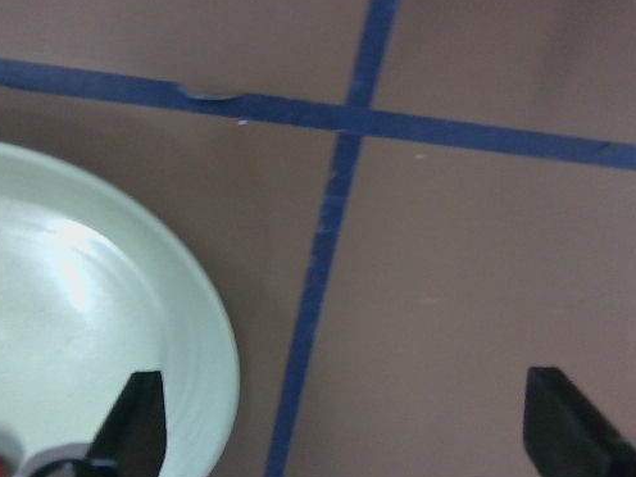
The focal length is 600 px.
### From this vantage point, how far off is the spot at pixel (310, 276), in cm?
Looks like 24.9 cm.

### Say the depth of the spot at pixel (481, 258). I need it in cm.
Maybe 25.3 cm.

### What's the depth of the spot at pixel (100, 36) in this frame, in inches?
Close to 7.8 in.

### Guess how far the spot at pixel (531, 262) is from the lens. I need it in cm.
25.6 cm.

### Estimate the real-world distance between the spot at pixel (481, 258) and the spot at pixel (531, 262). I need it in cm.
Roughly 2.2 cm in a straight line.

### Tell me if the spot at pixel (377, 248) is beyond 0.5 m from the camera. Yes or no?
No

